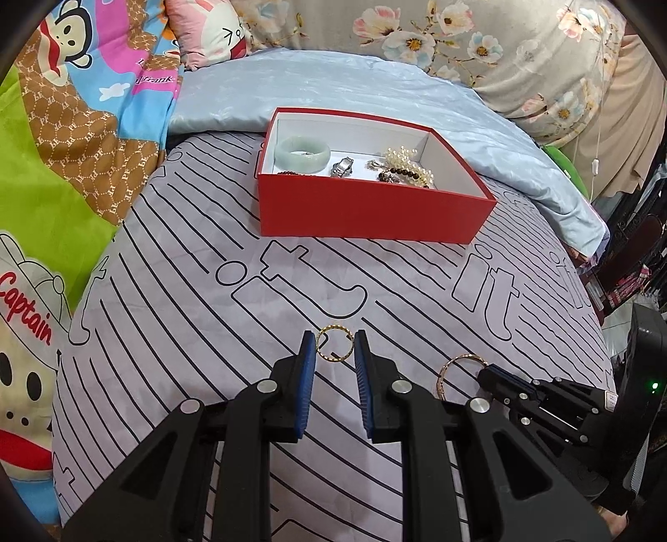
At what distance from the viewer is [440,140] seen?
305 millimetres

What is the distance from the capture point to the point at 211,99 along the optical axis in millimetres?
349

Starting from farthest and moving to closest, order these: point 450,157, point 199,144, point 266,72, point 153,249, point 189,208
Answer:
point 266,72, point 199,144, point 450,157, point 189,208, point 153,249

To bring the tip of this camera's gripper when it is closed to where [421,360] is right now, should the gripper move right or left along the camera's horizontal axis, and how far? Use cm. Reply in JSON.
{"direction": "right", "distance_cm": 6.8}

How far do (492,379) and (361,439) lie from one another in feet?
0.37

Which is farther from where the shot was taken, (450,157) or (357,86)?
(357,86)

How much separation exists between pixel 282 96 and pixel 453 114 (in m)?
0.46

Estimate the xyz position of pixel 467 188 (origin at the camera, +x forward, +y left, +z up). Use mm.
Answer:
(262, -158, 97)

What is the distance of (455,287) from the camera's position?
0.23 meters

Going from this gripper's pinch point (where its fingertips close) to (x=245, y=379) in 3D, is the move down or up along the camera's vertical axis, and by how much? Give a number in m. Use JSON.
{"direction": "down", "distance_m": 0.037}

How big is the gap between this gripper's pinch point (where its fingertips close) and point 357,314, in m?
0.07

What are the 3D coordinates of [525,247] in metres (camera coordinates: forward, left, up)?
(0.291, -0.273, 0.033)

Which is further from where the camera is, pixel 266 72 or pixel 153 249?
pixel 266 72

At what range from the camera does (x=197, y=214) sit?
0.747 ft

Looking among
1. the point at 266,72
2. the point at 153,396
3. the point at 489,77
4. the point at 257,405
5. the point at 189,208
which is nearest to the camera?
the point at 257,405

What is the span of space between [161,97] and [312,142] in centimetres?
31.0

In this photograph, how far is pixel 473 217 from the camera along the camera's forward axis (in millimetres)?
231

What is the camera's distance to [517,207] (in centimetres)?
35.6

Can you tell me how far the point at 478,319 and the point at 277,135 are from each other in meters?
0.33

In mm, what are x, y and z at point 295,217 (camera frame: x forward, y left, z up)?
(212, 32, 45)

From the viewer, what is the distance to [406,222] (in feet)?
0.75

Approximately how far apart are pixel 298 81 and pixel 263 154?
427 millimetres

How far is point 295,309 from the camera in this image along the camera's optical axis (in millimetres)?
189

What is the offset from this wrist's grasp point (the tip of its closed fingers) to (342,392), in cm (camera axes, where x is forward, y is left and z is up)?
(2.9, -0.6, -4.7)

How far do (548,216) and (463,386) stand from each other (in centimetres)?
51.2

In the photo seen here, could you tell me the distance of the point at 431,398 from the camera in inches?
2.73

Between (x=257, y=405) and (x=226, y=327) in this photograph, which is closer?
(x=257, y=405)
